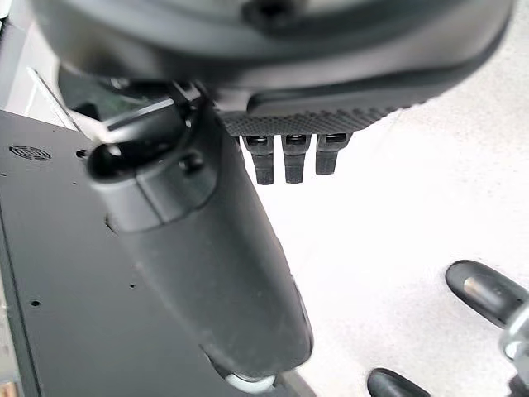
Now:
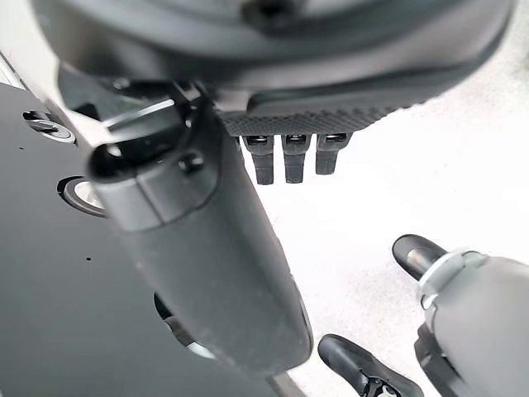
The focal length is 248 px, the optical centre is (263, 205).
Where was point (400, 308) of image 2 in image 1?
[458, 342]
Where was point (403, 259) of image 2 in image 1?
[460, 288]
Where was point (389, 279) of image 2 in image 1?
[444, 310]
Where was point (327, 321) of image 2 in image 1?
[375, 356]
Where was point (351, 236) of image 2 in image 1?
[396, 263]
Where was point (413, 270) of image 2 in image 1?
[472, 300]
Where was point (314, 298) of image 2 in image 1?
[358, 329]
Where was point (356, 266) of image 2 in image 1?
[404, 295]
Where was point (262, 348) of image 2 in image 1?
moved
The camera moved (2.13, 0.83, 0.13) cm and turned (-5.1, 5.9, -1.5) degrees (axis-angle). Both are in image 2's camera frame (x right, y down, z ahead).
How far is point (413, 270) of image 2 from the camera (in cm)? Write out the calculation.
Match in image 1: (472, 300)
Lens distortion: small
With the camera's turn undone = (472, 300) rotated by (5.1, -5.9, 1.5) degrees = (425, 274)
Shift in x = 425 - 413 = 12 px
Pixels from centre = 425 - 263 = 162 px
Depth = (focal length * move right - pixels from centre * move ahead) / shift = (248 * 2.13 - 162 * 0.13) / 12 = (528.24 - 21.06) / 12 = 507.18 / 12 = 42.3 cm
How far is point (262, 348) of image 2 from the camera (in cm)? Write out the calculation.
Match in image 1: it moved, so can't triangulate
Estimated depth ≈ 7.1 cm
